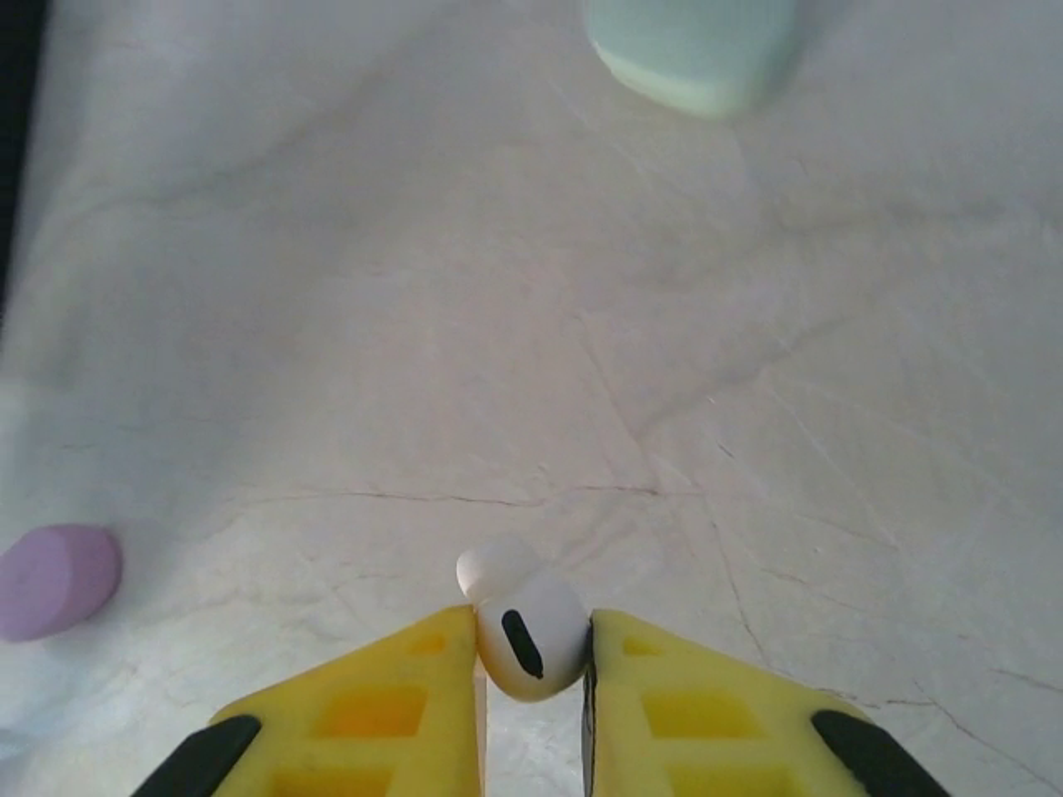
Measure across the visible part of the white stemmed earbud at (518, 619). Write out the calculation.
True span ~ 1.3 cm
Endpoints: (478, 636), (575, 596)
Span in pixels = sqrt((575 - 478)**2 + (636 - 596)**2) = 105 px
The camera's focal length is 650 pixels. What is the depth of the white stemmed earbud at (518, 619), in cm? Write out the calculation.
Depth = focal length * true span / span in pixels = 650 * 1.3 / 105 = 8.0 cm
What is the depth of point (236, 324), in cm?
26.9
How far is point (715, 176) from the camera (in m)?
0.189
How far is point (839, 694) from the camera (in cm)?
16.2
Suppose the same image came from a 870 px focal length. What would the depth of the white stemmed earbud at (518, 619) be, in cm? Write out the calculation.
Depth = focal length * true span / span in pixels = 870 * 1.3 / 105 = 10.8 cm
